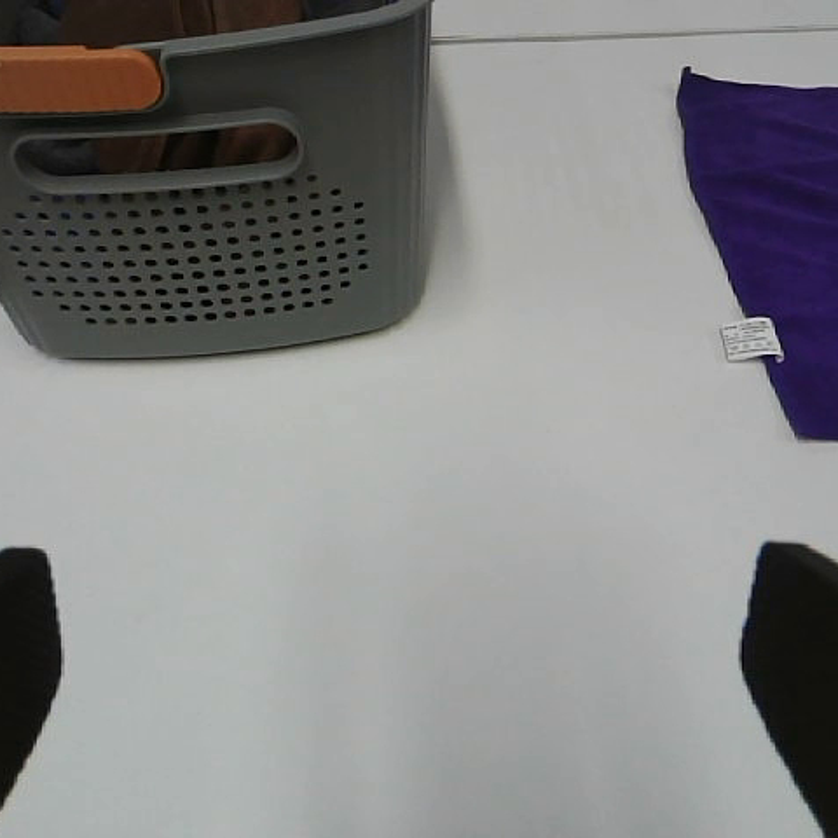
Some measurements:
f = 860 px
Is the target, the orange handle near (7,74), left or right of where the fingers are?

For the orange handle near (7,74), it's left.

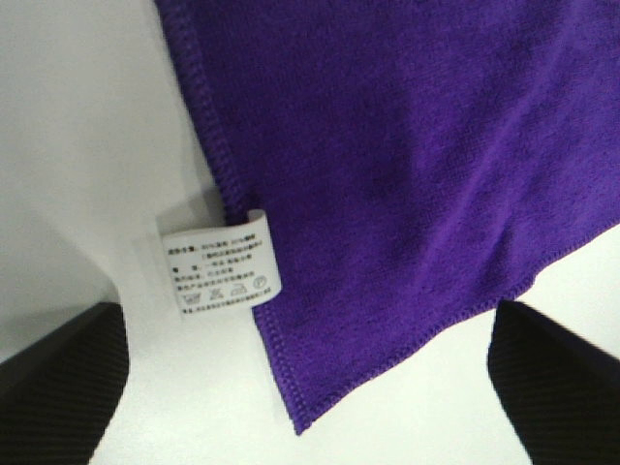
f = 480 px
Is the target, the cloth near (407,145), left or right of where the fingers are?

For the cloth near (407,145), it's right.

